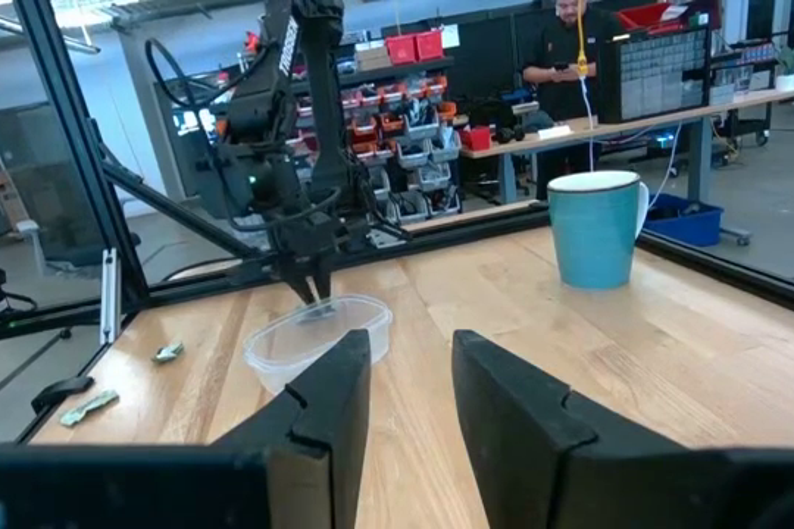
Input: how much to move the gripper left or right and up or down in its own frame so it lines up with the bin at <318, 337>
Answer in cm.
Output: 6.2 cm left and 21.1 cm down.
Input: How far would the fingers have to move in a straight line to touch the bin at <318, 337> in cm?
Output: 44.3 cm.
